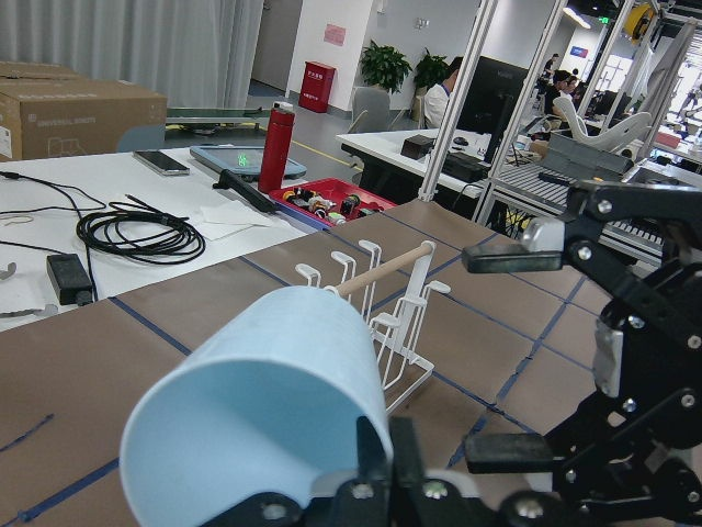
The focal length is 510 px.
point (x=541, y=182) or point (x=683, y=497) nearer to camera
=> That's point (x=683, y=497).
Point (x=187, y=204) or point (x=219, y=338), which one's closer?
=> That's point (x=219, y=338).
Who is nearer to the camera, point (x=630, y=277) or point (x=210, y=384)?
=> Point (x=210, y=384) is nearer.
What distance separates point (x=442, y=313) from the camera?
=> Approximately 87.9 centimetres.
Distance, point (x=541, y=182) to point (x=683, y=497)?
=> About 198.3 centimetres apart.
